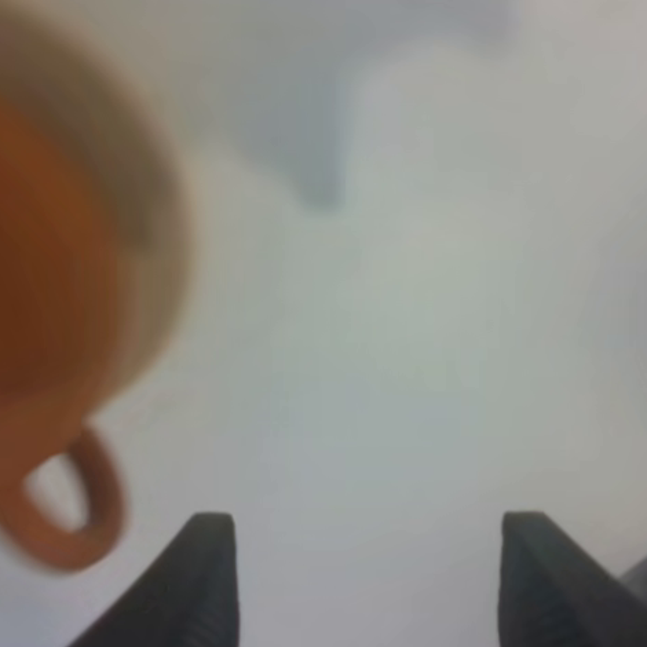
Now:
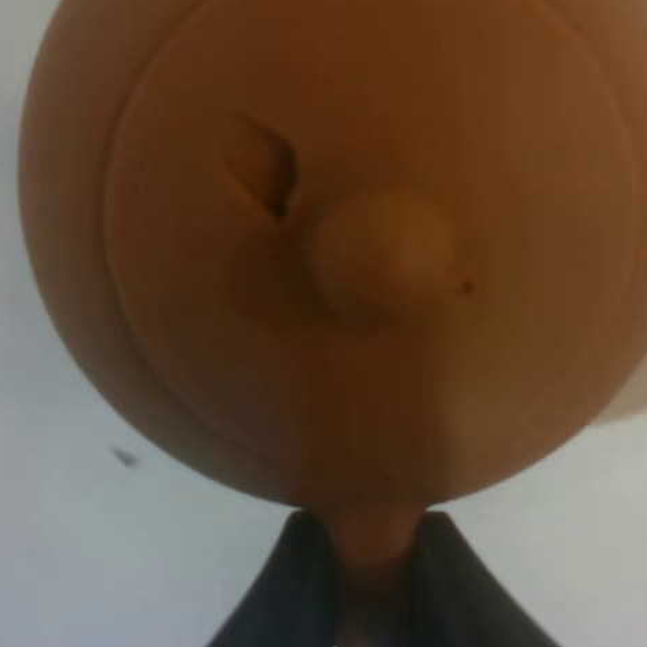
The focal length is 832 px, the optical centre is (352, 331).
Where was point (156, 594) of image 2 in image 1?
out of view
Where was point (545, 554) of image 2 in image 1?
[115, 573]
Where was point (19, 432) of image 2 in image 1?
out of view
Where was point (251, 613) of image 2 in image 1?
on the gripper
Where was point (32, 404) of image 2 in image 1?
out of view
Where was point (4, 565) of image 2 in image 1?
out of view
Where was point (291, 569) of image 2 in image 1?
on the gripper
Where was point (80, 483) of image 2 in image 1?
out of view
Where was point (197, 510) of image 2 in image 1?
out of view
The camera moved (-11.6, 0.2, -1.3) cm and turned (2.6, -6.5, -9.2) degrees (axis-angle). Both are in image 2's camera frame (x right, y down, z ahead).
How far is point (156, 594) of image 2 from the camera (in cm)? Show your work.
Match in image 1: out of view, so can't triangulate
Estimated depth ≈ 27.6 cm
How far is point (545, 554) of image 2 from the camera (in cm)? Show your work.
Match in image 1: (115, 573)
Lens distortion: small
With the camera's turn undone = (115, 573) rotated by (-2.6, 6.5, 9.2) degrees = (174, 574)
Parallax in x = 174 - 545 = -371 px
Pixels from centre = 174 - 352 = -178 px
Depth = (focal length * move right - pixels from centre * move ahead) / parallax = (832 * (-11.6) - (-178) * (-1.3)) / (-371) = (-9651.2 - 231.4) / (-371) = -9882.6 / (-371) = 26.6 cm
